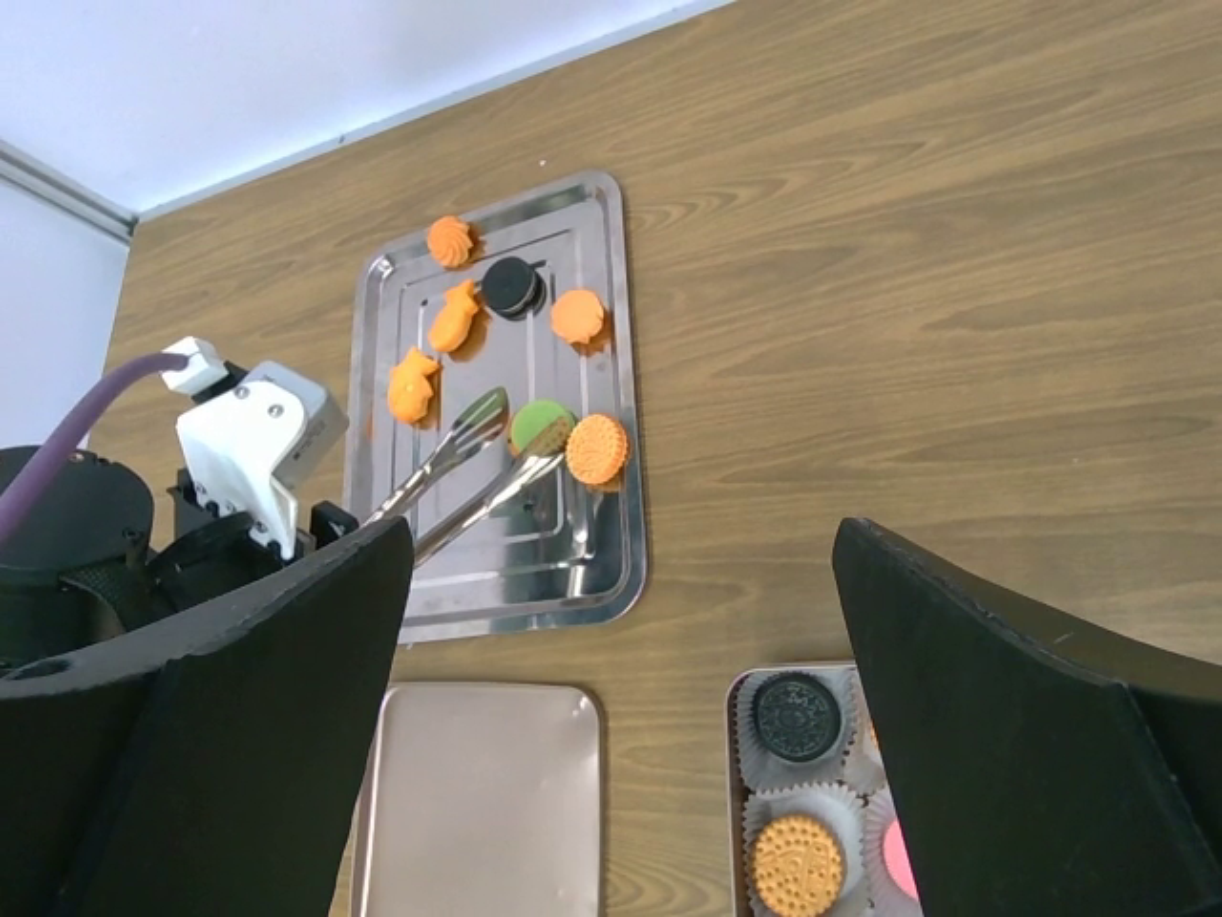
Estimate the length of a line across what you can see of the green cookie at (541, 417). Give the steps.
Actual span ≈ 4.1 cm
Endpoints: (511, 433), (560, 407)
Span in pixels = sqrt((560 - 511)^2 + (433 - 407)^2) = 55 px
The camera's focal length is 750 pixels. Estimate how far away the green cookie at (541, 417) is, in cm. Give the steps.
Distance = focal length * actual span / span in pixels = 750 * 4.1 / 55 = 55.9 cm
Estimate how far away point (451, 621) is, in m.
0.539
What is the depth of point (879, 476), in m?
0.446
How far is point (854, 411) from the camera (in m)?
0.463
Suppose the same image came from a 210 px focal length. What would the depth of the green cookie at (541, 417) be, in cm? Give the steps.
Distance = focal length * actual span / span in pixels = 210 * 4.1 / 55 = 15.7 cm
